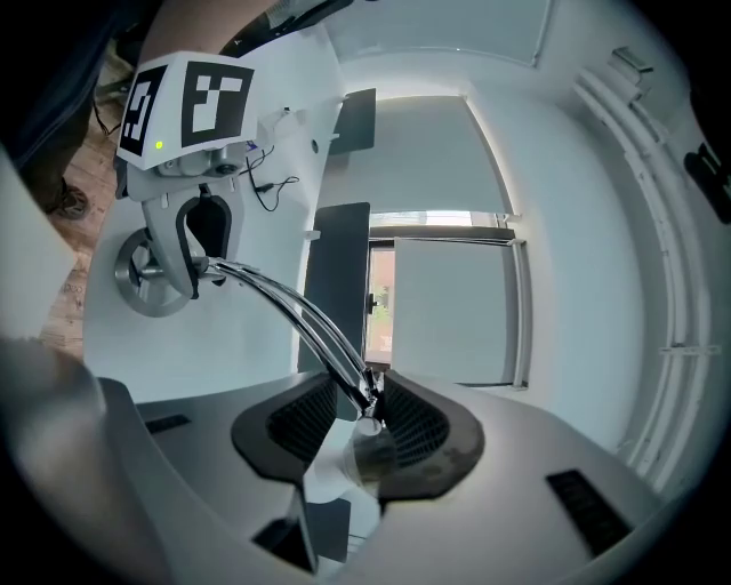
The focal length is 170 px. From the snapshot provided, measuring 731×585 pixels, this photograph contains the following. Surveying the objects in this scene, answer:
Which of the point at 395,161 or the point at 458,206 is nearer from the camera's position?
the point at 458,206

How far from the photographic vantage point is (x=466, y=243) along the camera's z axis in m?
0.77

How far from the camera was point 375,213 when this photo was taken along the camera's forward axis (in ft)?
2.84

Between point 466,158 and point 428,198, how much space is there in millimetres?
403

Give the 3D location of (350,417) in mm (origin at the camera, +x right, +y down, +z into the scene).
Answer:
(-47, 431, 500)

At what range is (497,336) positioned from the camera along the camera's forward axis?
2.213 ft

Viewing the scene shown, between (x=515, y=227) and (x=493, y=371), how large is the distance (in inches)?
29.56

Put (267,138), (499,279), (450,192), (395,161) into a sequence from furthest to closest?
(395,161) → (450,192) → (499,279) → (267,138)

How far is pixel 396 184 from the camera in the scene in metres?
0.86

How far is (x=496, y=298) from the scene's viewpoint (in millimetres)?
698

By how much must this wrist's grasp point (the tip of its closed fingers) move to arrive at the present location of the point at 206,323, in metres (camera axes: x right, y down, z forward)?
(-0.323, 0.020, 0.177)

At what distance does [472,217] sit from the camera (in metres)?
0.79

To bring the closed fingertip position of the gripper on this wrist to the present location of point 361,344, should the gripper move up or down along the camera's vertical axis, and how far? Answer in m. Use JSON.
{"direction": "down", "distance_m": 0.127}

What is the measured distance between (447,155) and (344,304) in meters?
1.04

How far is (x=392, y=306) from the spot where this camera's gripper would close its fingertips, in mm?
724

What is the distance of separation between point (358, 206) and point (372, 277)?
42.9cm

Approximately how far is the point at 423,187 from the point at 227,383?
1.12 meters

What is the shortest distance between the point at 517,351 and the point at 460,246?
57.8cm

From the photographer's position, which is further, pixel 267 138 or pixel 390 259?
pixel 390 259

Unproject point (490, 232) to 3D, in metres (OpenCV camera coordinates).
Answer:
(0.658, -0.295, 0.758)

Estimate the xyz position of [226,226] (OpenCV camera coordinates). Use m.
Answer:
(-0.137, -0.062, 0.140)

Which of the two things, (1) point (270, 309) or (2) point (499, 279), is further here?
(2) point (499, 279)

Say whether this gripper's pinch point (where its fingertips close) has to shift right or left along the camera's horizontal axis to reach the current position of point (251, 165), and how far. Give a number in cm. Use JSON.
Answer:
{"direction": "left", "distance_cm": 29.9}

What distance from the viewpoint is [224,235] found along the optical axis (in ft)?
0.47

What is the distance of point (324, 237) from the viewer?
65.2 centimetres

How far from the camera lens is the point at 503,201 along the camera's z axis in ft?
2.33

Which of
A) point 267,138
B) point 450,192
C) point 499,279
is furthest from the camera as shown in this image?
point 450,192
